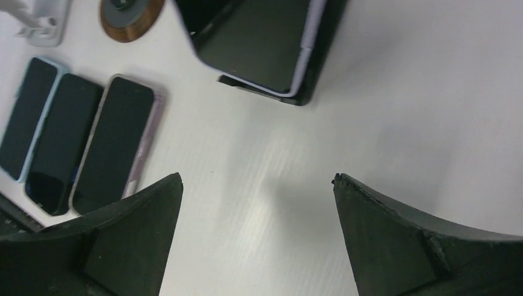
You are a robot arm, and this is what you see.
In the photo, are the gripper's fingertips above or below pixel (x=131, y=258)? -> In the photo, the gripper's fingertips are above pixel (x=131, y=258).
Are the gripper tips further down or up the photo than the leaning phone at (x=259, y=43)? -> The gripper tips are further down in the photo.
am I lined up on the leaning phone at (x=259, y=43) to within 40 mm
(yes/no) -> no
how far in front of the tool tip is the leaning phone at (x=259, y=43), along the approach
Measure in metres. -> Close to 0.049 m.
